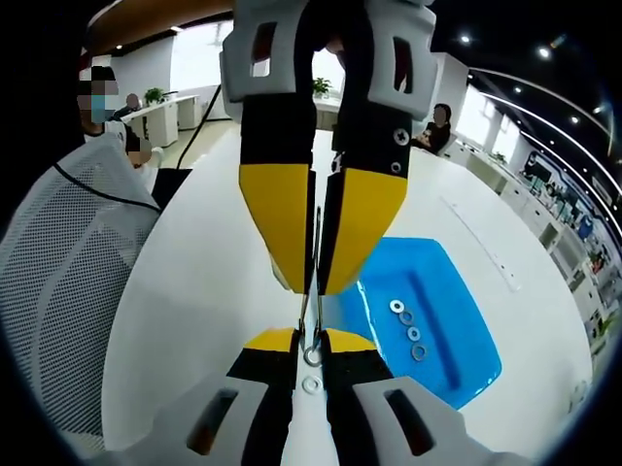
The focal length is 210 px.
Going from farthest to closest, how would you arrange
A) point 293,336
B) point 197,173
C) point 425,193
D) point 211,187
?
1. point 425,193
2. point 197,173
3. point 211,187
4. point 293,336

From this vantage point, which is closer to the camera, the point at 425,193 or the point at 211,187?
the point at 211,187

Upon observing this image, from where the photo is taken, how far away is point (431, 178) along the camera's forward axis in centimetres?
53.7

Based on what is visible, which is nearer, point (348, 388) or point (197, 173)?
point (348, 388)

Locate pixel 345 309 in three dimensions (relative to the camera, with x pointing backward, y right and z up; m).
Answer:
(-0.175, 0.029, -0.065)

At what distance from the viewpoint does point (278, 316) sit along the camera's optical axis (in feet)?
0.566

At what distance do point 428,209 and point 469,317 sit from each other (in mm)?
284

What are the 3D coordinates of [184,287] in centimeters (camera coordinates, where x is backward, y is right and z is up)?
(-17.2, -12.9, -5.1)

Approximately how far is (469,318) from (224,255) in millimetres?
262

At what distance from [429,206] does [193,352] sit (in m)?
0.456

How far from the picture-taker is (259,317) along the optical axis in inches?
6.60

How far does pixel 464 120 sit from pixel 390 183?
17.477 ft

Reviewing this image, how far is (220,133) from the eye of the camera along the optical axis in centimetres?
294.5

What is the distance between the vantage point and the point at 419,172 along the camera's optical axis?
54.8 centimetres

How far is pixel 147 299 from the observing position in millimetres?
150

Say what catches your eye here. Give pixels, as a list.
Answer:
- tweezers [318, 242]

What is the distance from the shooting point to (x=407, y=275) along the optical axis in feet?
0.740

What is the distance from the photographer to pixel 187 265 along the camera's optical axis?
0.193 metres
